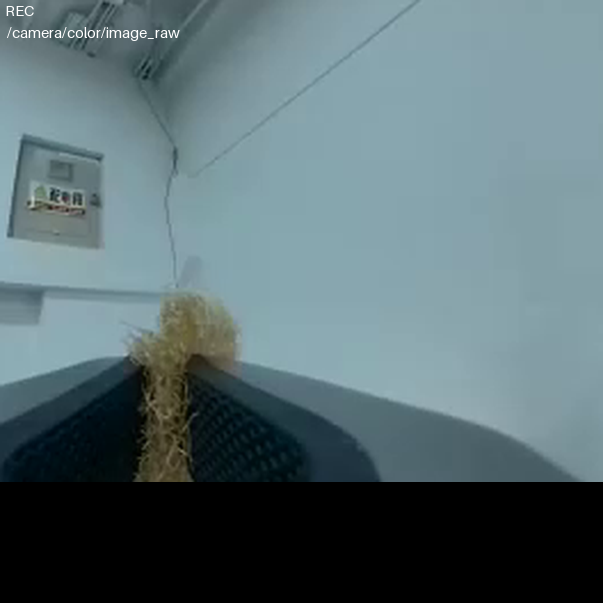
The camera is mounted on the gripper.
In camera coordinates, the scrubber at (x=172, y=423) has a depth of 0.10 m.
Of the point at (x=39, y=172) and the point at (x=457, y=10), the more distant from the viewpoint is the point at (x=39, y=172).
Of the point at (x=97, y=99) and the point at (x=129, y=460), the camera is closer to the point at (x=129, y=460).
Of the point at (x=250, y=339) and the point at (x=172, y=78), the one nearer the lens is the point at (x=250, y=339).
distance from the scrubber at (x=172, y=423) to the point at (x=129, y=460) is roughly 0.02 m
